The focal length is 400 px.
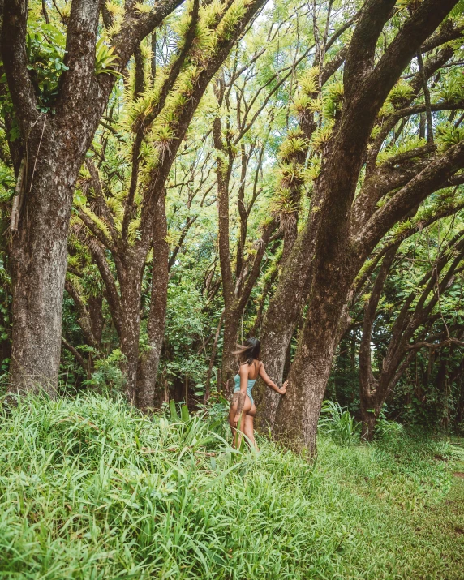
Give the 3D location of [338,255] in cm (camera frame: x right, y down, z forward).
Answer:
(108, -35, 408)

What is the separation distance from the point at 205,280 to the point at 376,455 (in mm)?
7491

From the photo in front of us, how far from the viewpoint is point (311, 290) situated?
4.31 metres

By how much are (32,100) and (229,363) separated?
4813mm

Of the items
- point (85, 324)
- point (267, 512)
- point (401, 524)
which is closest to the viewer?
point (267, 512)

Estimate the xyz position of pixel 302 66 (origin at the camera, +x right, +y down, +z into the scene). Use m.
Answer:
(1.53, -4.80, 8.65)

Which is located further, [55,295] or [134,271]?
[134,271]

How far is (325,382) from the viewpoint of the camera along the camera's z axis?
173 inches

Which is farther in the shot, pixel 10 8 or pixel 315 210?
pixel 315 210

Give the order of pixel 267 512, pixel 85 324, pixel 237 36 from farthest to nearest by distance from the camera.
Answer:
1. pixel 85 324
2. pixel 237 36
3. pixel 267 512

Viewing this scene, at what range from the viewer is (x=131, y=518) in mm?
2152

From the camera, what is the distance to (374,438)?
8.62 m

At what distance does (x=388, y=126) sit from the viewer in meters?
5.68

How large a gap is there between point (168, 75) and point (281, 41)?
362cm

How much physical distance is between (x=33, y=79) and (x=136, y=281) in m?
2.61

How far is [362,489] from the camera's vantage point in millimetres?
4953

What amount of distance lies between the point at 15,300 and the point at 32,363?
0.54 meters

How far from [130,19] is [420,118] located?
501 centimetres

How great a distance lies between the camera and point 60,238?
3.37 meters

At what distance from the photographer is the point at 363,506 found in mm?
4156

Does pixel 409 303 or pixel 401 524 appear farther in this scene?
pixel 409 303

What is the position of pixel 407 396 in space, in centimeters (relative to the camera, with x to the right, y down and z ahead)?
(485, 294, 1111)

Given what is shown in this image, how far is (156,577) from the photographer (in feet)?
6.49
